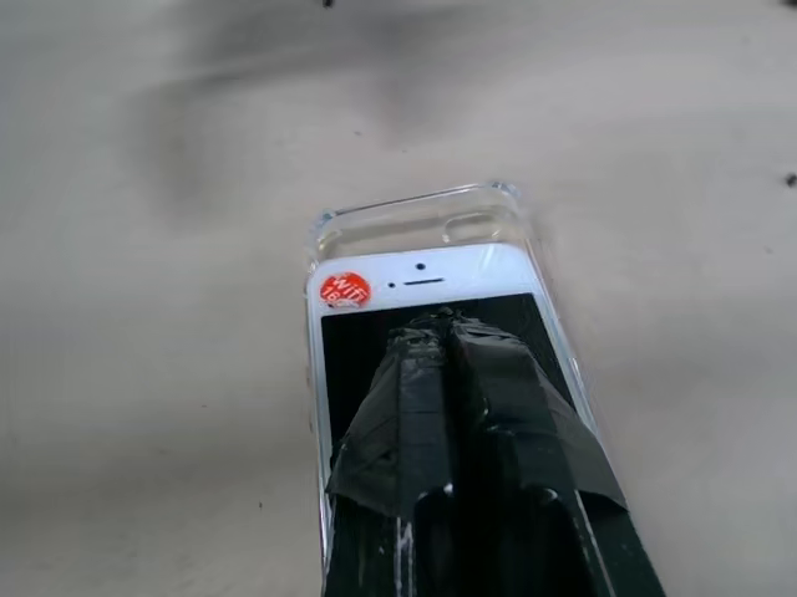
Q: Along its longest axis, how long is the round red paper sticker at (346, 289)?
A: 1.2 cm.
